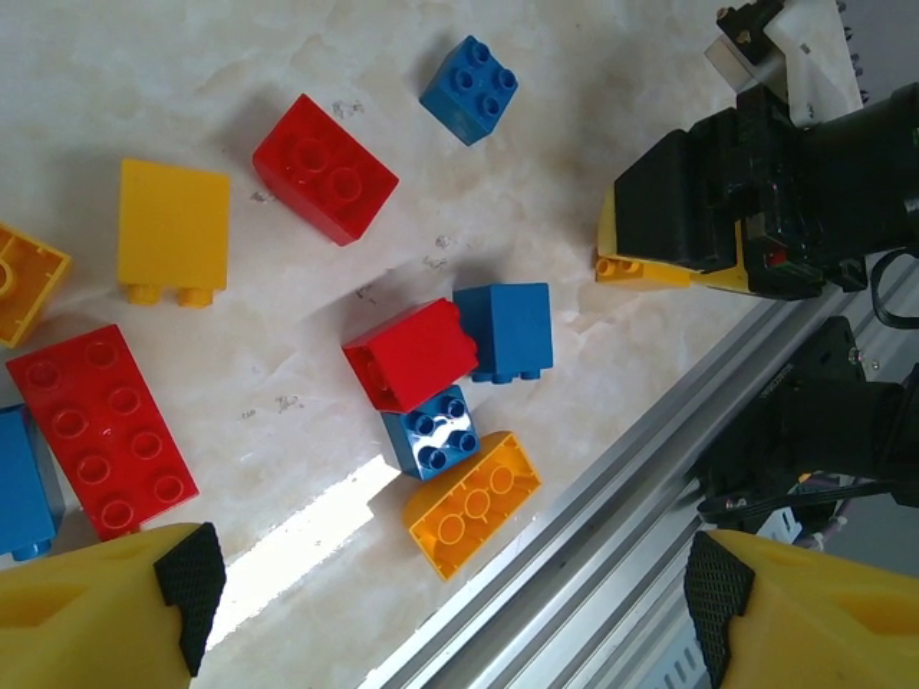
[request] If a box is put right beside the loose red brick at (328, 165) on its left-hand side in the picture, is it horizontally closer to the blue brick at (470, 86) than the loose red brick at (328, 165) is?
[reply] no
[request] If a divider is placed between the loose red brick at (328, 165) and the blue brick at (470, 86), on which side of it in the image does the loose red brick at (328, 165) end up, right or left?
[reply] left
